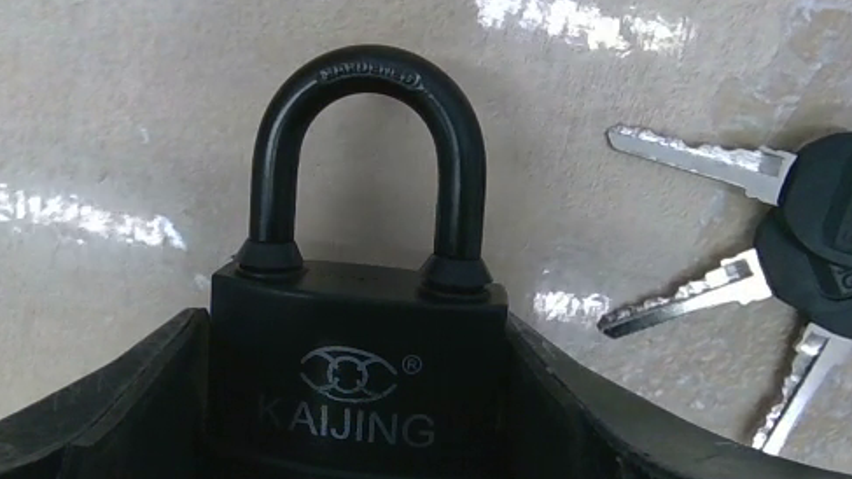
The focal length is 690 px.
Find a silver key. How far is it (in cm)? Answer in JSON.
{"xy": [760, 170], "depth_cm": 14.3}
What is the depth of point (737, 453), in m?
0.07
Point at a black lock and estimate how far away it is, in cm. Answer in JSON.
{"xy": [356, 388], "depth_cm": 11.4}
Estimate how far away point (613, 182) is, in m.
0.15
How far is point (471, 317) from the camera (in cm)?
11.4
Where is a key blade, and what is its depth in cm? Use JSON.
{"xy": [737, 280], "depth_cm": 15.3}
